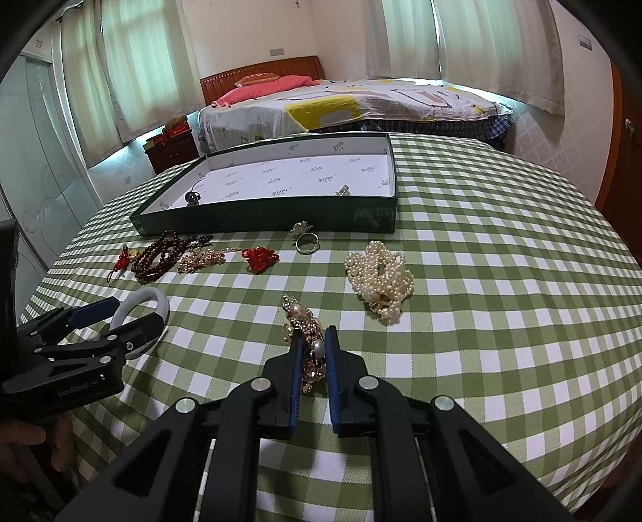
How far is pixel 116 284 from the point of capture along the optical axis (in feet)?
0.722

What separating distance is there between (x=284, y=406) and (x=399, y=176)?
28.8cm

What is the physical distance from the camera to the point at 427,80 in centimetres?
120.8

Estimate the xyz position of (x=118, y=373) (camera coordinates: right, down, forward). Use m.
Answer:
(-0.104, 0.052, 0.093)

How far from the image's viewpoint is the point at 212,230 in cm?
24.3

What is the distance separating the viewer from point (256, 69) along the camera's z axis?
6.034 ft

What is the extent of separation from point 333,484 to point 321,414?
0.123 feet

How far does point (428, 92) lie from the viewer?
81.4 centimetres

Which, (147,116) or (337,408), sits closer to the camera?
(337,408)

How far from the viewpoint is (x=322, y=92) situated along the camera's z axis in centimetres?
77.0

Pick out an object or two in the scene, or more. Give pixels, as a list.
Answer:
- brooch [306,333]

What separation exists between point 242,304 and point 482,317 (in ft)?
0.539

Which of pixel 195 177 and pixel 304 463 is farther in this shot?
pixel 195 177

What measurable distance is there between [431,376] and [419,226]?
0.444 ft

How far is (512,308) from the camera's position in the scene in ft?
0.416

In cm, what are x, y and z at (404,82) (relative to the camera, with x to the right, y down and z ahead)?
(65.2, -137.6, 125.2)

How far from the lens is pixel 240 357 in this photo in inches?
5.53

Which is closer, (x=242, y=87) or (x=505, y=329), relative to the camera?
(x=505, y=329)
